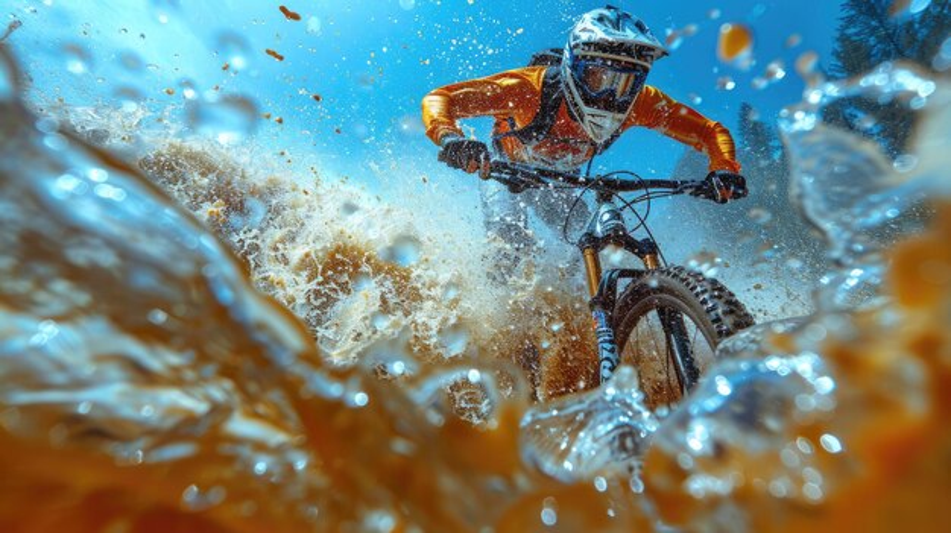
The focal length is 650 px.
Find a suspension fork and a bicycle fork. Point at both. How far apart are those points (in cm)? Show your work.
Suspension fork: at (600, 313), depth ≈ 139.0 cm
Bicycle fork: at (606, 284), depth ≈ 140.9 cm
Gap in the image plane ≈ 6.3 cm
Depth gap = 140.9 − 139.0 = 1.9 cm
Straight-line distance = √(gap in the image plane² + depth gap²) = √(6.3² + 1.9²) = 6.6 cm
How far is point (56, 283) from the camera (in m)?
0.557
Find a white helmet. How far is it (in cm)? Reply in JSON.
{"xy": [606, 69], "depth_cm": 177.7}
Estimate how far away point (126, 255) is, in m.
0.572
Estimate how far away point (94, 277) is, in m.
0.562
